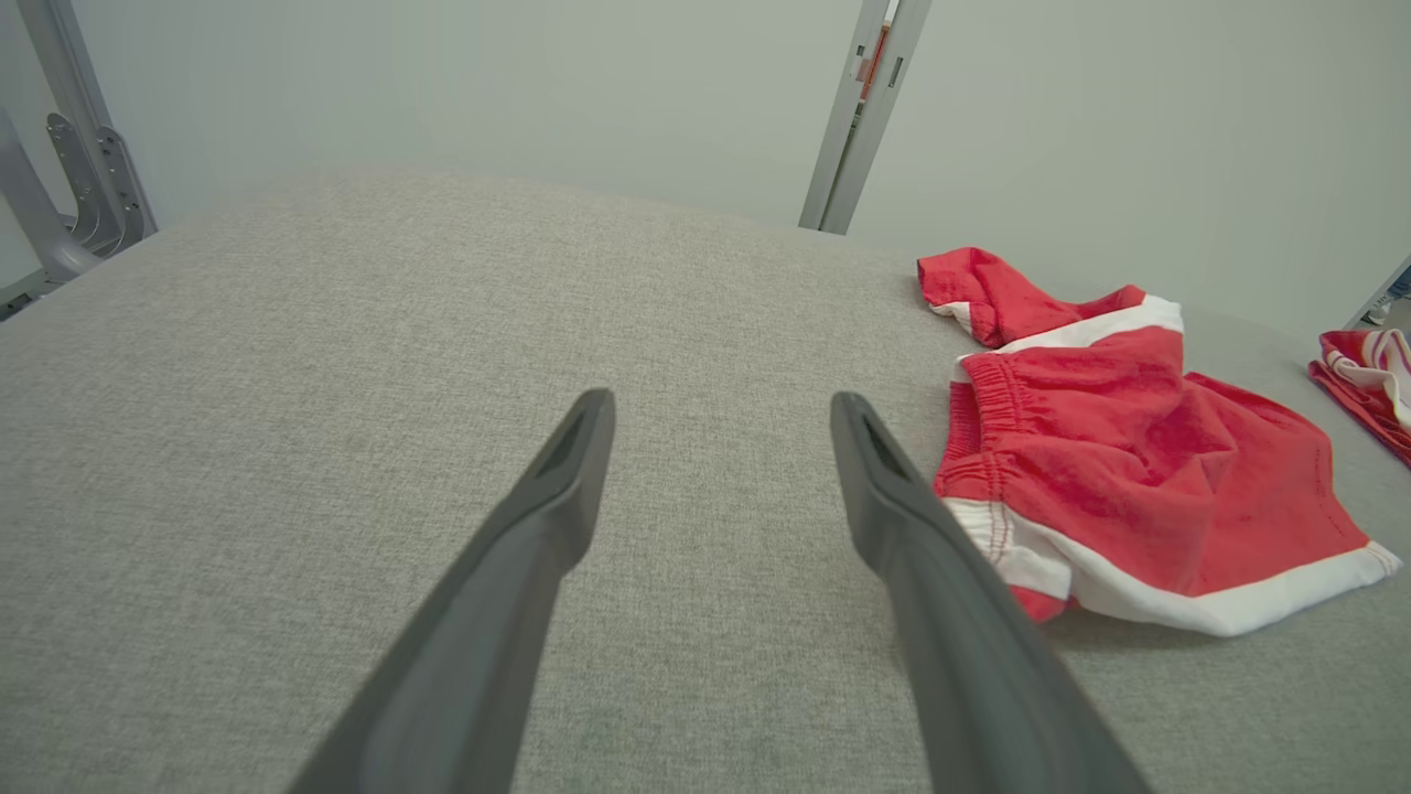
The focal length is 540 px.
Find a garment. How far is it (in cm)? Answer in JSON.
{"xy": [1113, 463], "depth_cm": 19.9}
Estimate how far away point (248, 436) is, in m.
0.198
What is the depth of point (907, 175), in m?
0.760
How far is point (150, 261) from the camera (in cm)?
28.5
